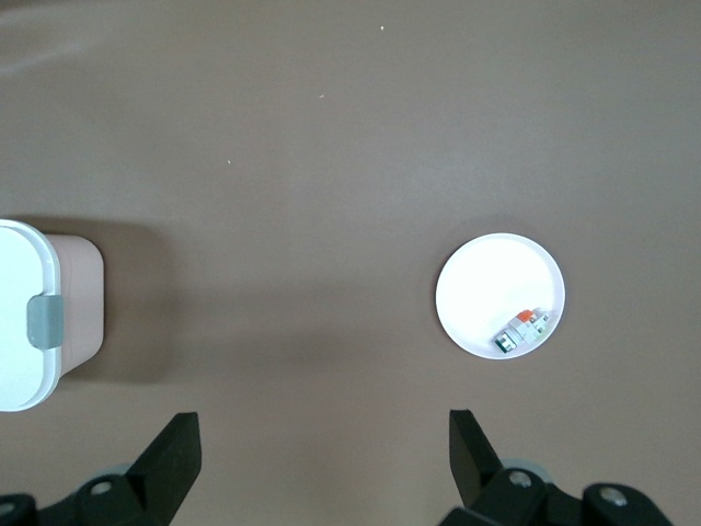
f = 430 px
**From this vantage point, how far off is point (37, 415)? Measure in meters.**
0.689 meters

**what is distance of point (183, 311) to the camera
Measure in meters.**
0.659 meters

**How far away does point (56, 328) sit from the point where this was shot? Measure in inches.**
20.2 inches

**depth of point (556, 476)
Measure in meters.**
0.649 meters

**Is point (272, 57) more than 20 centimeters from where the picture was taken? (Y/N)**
Y

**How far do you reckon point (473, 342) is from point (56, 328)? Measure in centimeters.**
55.6 centimeters

